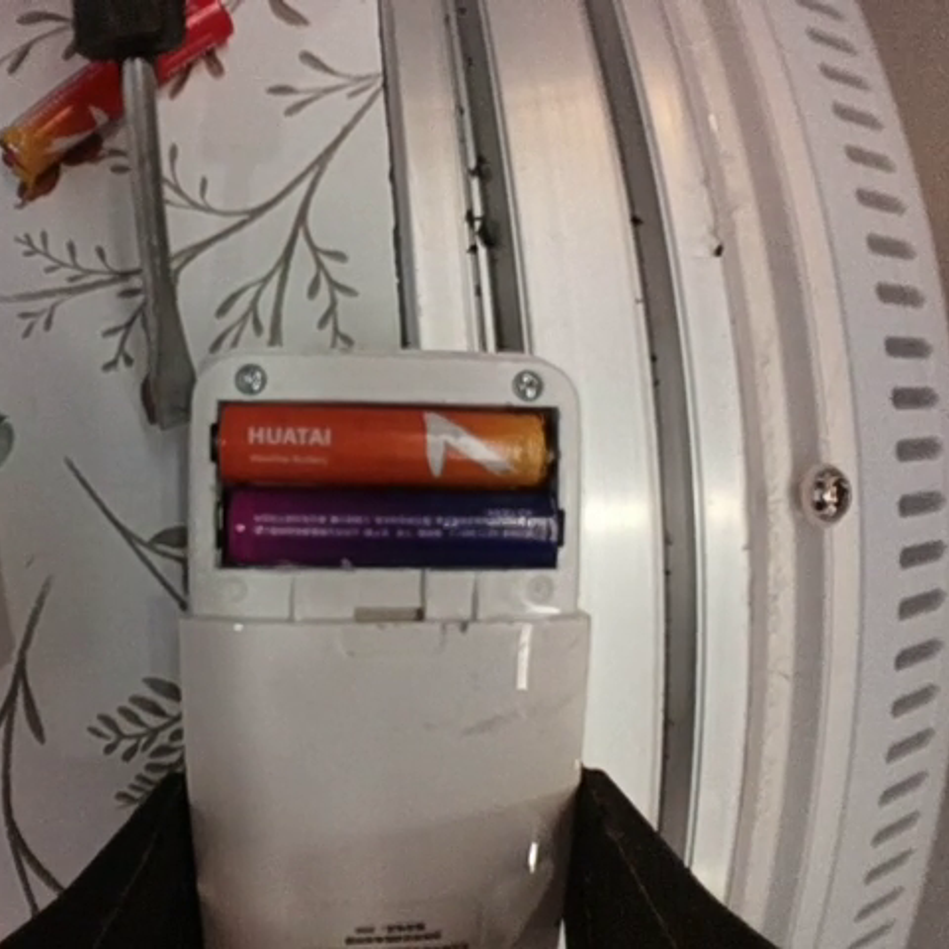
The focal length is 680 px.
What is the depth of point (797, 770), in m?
0.106
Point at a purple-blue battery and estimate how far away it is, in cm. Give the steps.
Location: (275, 524)
Endpoints: (224, 527), (560, 531)
Size in the image = √((560 − 224)² + (531 − 527)²) = 336 px
Actual size ≈ 4.3 cm
Depth = focal length × actual size / size in the image = 680 × 4.3 / 336 = 8.7 cm
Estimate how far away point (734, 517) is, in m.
0.107
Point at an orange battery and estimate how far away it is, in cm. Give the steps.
Location: (265, 443)
Endpoints: (218, 443), (550, 450)
Size in the image = √((550 − 218)² + (450 − 443)²) = 332 px
Actual size ≈ 4.3 cm
Depth = focal length × actual size / size in the image = 680 × 4.3 / 332 = 8.8 cm
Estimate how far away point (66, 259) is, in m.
0.096
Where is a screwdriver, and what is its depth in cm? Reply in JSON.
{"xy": [131, 34], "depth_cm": 6.1}
